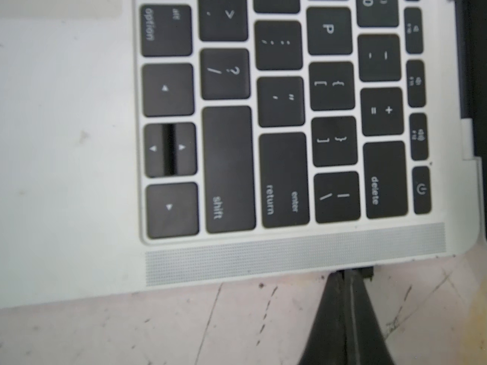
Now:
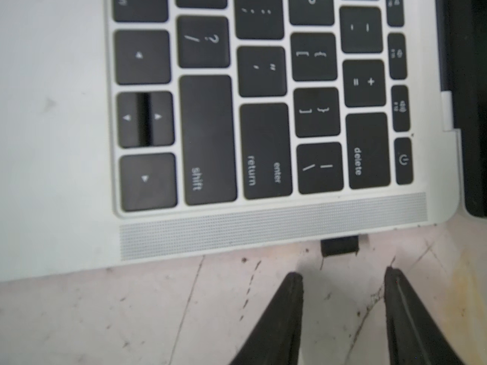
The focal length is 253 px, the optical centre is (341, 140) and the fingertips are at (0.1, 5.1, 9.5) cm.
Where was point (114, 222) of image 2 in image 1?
[141, 249]
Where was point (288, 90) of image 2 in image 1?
[306, 120]
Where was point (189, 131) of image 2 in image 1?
[211, 161]
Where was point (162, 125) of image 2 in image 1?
[186, 155]
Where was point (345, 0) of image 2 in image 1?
[363, 28]
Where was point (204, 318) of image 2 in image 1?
[222, 342]
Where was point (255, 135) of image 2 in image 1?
[274, 165]
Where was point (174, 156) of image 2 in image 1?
[196, 186]
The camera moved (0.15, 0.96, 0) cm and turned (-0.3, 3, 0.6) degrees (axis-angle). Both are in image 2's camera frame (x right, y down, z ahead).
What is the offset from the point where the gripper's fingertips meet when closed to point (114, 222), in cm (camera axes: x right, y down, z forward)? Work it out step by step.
In image 1: (141, 249)
Lens distortion: small
Corrected for the turn = (141, 249) rotated by (0.3, -3, -0.6) degrees = (120, 254)
Disparity in y = 254 - 222 = 32 px
Pixels from centre = 254 - 140 = 114 px
Depth = (focal length * move down - pixels from centre * move ahead) / disparity = (253 * 0.96 - 114 * 0) / 32 = (242.88 - 0) / 32 = 242.88 / 32 = 7.6 cm
Right of the camera ~ -6.8 cm
Down from the camera ~ 2.3 cm
Offset = (right, down, depth) - fingertips = (-6.8, 2.3, 7.6) - (0.1, 5.1, 9.5) = (-6.9, -2.8, -1.9) cm
Is that point where the fingertips would close? no
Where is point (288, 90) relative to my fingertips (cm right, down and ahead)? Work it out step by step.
In image 1: (306, 120)
Lens distortion: small
Corrected for the turn = (306, 120) rotated by (0.3, -3, -0.6) degrees = (292, 119)
Disparity in y = 119 - 90 = 29 px
Pixels from centre = 119 - 140 = -21 px
Depth = (focal length * move down - pixels from centre * move ahead) / disparity = (253 * 0.96 - (-21) * 0) / 29 = (242.88 - 0) / 29 = 242.88 / 29 = 8.4 cm
Right of the camera ~ -1.7 cm
Down from the camera ~ -1.5 cm
Offset = (right, down, depth) - fingertips = (-1.7, -1.5, 8.4) - (0.1, 5.1, 9.5) = (-1.8, -6.6, -1.1) cm
Is that point where the fingertips would close? no
